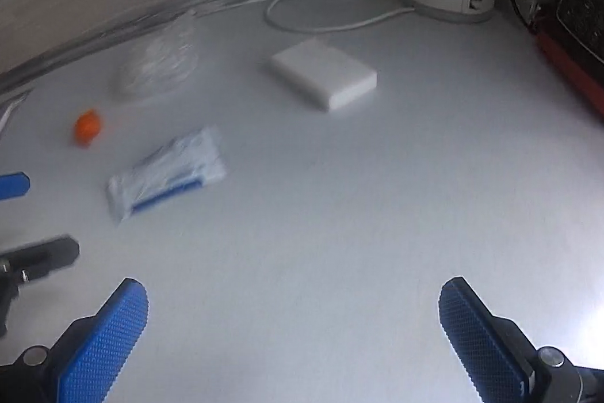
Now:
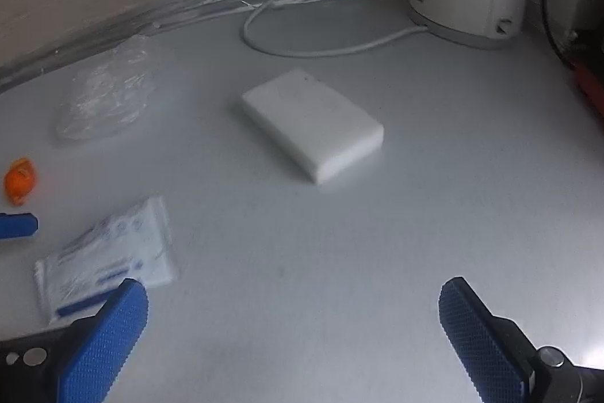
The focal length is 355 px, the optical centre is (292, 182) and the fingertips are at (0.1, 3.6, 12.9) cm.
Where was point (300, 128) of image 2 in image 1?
[316, 75]
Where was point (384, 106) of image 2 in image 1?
[381, 65]
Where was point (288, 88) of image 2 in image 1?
[305, 51]
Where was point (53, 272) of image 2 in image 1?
[127, 181]
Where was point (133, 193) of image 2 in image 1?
[190, 126]
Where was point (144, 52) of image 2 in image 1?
[191, 27]
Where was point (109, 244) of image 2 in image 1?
[175, 157]
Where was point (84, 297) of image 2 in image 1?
[155, 193]
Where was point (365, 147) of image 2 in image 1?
[364, 86]
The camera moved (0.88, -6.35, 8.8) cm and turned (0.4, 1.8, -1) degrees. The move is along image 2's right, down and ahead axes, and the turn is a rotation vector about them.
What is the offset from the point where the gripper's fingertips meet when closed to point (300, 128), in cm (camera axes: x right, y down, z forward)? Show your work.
Match in image 1: (316, 75)
Lens distortion: too large to triangulate
Depth ≈ 24.6 cm
Right of the camera = (x − centre x) × depth ÷ focal length = (300 − 292) × 24.6 ÷ 355 = 0.6 cm
Down from the camera = (y − centre y) × depth ÷ focal length = (128 − 182) × 24.6 ÷ 355 = -3.7 cm
From the fingertips = (right, down, depth) − fingertips = (0.6, -3.7, 24.6) − (0.1, 3.6, 12.9) = (0.5, -7.3, 11.7) cm
Would the fingertips close on that exact spot? no
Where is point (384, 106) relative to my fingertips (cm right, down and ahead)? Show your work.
Match in image 1: (381, 65)
Lens distortion: too large to triangulate
Depth ≈ 28.2 cm
Right of the camera ≈ 7.6 cm
Down from the camera ≈ -6.2 cm
From the fingertips = (right, down, depth) − fingertips = (7.6, -6.2, 28.2) − (0.1, 3.6, 12.9) = (7.5, -9.8, 15.3) cm
Would the fingertips close on that exact spot? no
